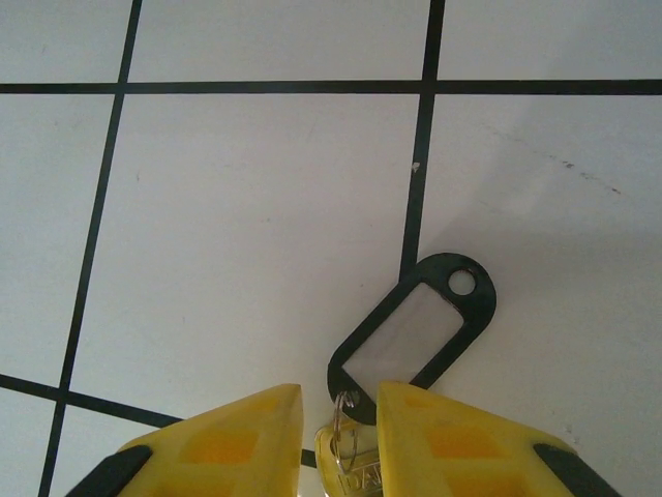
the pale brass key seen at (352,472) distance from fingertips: 0.8 in
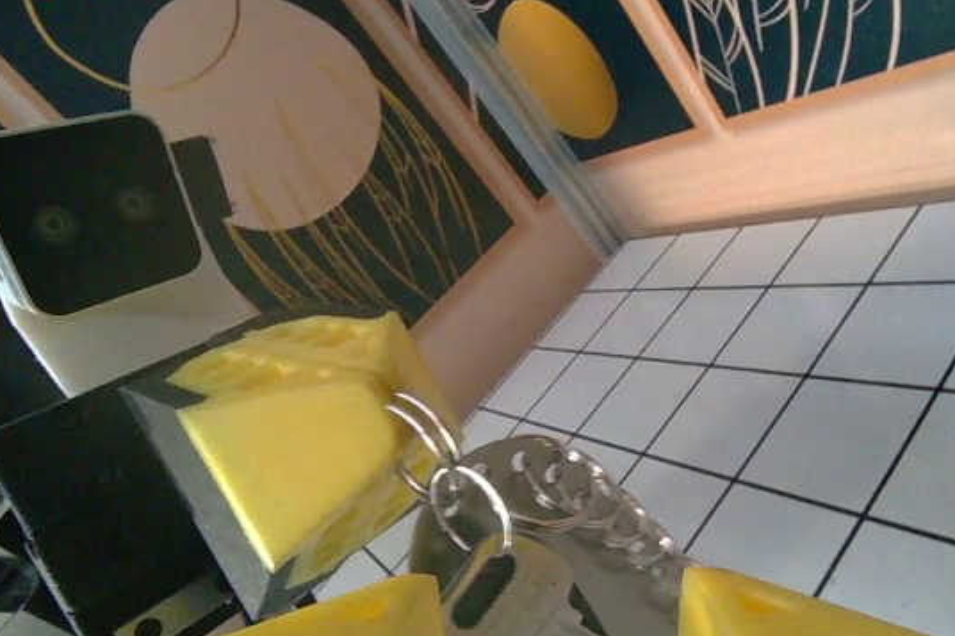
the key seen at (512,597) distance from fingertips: 1.4 in
